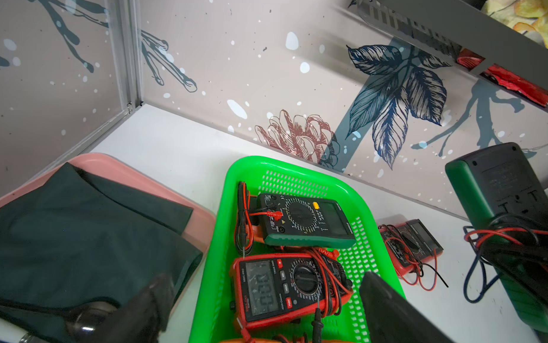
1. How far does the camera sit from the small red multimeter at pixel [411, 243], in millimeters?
454 millimetres.
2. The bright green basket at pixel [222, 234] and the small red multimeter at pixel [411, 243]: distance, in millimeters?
427 millimetres.
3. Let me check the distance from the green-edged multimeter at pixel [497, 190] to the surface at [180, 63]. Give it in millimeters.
596 millimetres.
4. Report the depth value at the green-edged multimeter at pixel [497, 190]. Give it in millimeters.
220 millimetres.
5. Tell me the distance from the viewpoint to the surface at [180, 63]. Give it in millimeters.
479 millimetres.
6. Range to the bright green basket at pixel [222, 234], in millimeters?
244 millimetres.
